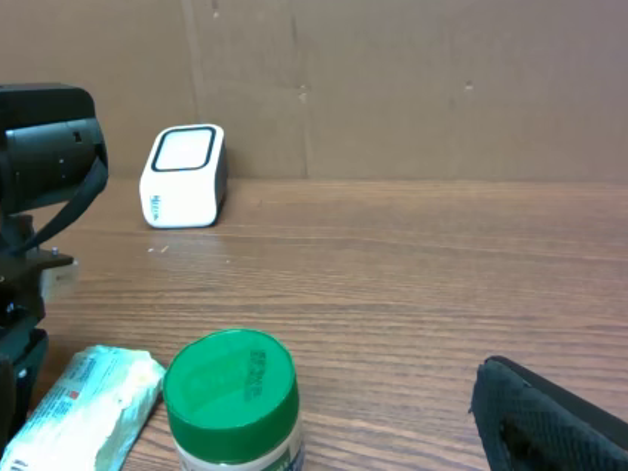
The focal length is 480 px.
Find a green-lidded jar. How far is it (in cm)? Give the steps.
Pixel: (231, 394)
Edge pixels: (168, 407), (298, 396)
Apparent span = √((298 - 168)² + (407 - 396)²) = 130 px
True span ≈ 6.1 cm
Distance from the camera = focal length · true span / apparent span = 480 · 6.1 / 130 = 22.5 cm
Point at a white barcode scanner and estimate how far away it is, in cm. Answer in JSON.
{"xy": [182, 187], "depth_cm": 54.2}
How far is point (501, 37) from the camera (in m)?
0.506
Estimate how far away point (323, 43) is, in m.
0.569
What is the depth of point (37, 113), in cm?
25.9
